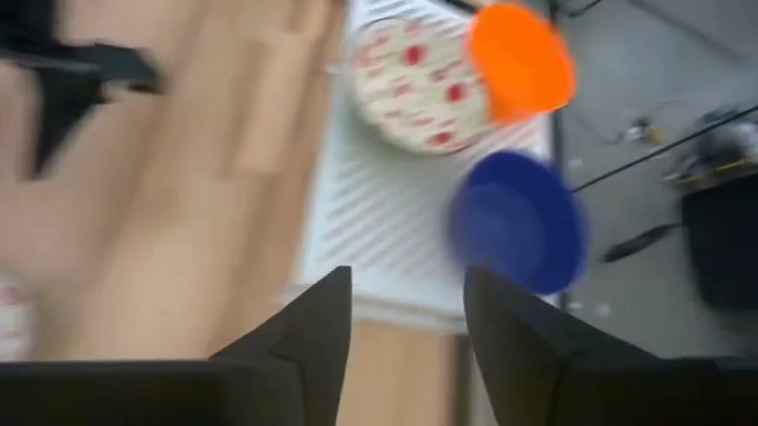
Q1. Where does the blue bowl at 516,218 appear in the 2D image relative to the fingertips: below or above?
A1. The blue bowl at 516,218 appears above the fingertips in the 2D image.

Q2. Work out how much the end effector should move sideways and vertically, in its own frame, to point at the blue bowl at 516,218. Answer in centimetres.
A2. It's 11.7 cm right and 7.1 cm down in the gripper's frame.

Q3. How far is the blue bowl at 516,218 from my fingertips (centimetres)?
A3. It's 27.4 cm.

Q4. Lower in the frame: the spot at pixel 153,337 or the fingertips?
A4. The spot at pixel 153,337 is lower in the frame.

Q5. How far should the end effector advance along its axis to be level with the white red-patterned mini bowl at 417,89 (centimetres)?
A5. 26.6 cm ahead.

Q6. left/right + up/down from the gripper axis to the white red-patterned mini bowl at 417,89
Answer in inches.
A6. Move 1.0 in right and 1.6 in up.

